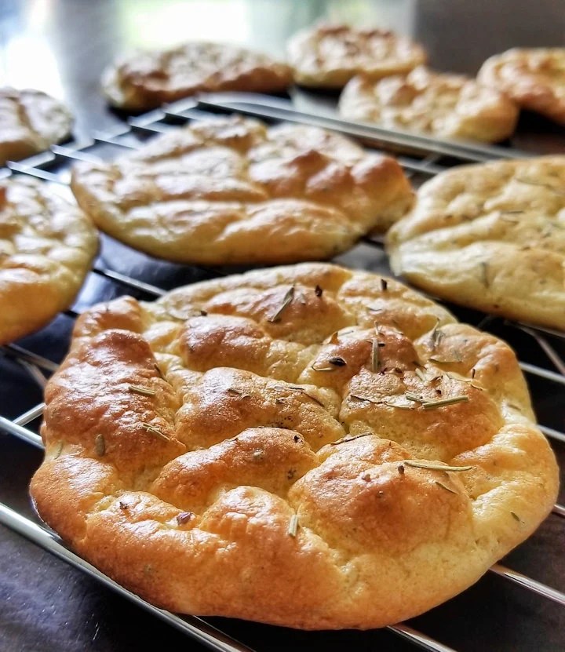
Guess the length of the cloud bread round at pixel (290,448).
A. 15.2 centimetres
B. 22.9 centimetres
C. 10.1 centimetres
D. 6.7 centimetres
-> C.
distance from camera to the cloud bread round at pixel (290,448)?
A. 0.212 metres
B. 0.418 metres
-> A.
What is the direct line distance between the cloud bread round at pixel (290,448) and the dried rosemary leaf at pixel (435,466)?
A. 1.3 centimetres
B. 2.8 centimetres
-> B.
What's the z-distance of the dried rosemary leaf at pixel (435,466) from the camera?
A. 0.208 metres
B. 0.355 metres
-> A.
